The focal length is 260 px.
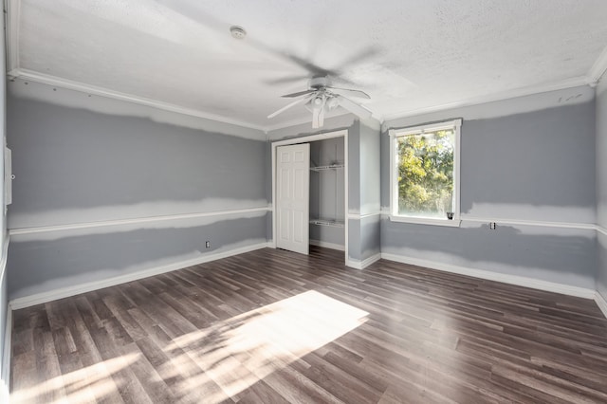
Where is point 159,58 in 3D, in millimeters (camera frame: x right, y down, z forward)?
(-1447, -1447, 2650)

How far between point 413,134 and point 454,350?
3401 mm

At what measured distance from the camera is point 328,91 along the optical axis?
297 centimetres

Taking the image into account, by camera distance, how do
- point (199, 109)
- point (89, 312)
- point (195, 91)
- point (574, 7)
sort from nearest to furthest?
point (574, 7)
point (89, 312)
point (195, 91)
point (199, 109)

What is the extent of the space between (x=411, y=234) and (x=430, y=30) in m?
3.21

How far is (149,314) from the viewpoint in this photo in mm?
2857

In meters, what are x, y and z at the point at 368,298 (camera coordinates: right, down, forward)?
(0.81, 1.20, 3.27)

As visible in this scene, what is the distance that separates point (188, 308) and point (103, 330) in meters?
0.77

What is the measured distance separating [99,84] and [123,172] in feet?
3.70

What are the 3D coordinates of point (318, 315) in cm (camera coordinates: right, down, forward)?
(16, 123, 286)

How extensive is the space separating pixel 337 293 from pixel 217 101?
3.25 metres

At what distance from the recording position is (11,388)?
1.81 m

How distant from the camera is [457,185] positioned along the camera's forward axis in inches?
161

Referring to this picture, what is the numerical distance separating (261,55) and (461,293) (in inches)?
144

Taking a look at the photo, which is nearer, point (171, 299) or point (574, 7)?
point (574, 7)

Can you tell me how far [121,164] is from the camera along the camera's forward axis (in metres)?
3.70

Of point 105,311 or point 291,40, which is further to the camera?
point 105,311

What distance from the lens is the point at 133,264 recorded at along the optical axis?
3.81 metres

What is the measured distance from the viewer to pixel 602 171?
9.61 ft

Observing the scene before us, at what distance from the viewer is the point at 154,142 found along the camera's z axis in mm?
4020

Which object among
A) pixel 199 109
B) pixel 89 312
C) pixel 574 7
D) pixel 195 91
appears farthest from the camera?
pixel 199 109

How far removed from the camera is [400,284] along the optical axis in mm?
3701

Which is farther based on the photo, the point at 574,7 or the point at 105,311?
the point at 105,311
